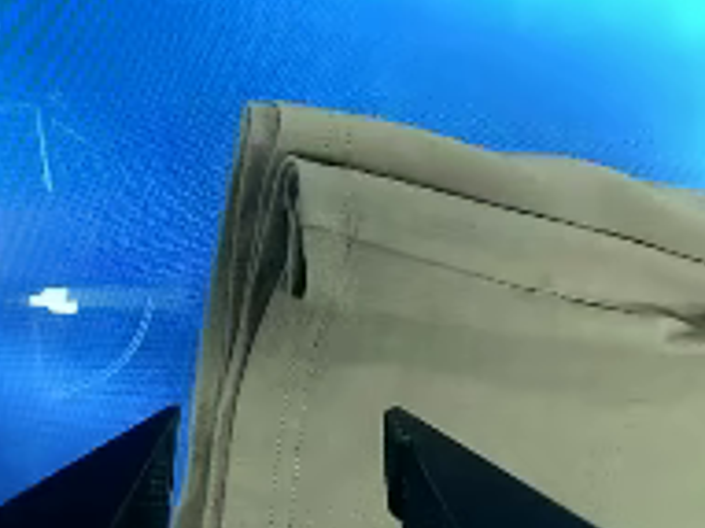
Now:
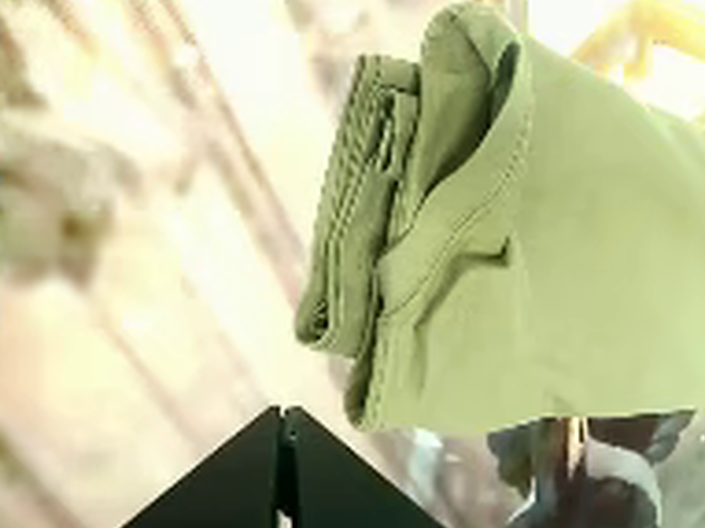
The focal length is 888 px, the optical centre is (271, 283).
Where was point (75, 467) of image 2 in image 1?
out of view
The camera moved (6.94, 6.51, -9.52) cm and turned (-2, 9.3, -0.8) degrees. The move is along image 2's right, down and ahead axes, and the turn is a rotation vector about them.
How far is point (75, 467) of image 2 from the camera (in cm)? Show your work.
Match in image 1: out of view, so can't triangulate
Depth ≈ 42.2 cm
